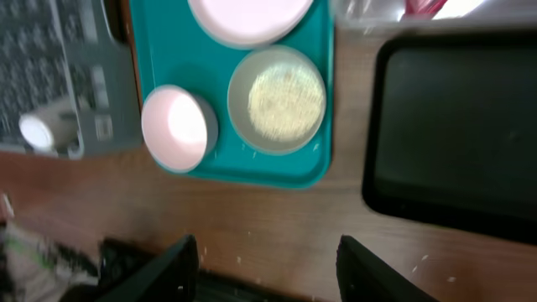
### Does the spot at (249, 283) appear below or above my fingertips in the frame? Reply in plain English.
In the frame, the spot at (249, 283) is below the fingertips.

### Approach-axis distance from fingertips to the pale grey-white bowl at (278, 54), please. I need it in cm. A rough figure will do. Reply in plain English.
Still 26 cm.

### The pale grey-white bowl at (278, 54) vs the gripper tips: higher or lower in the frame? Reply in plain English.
In the frame, the pale grey-white bowl at (278, 54) appears higher than the gripper tips.

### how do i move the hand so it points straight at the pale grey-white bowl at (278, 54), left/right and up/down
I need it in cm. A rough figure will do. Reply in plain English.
Jog 1 cm to the right and 4 cm up.

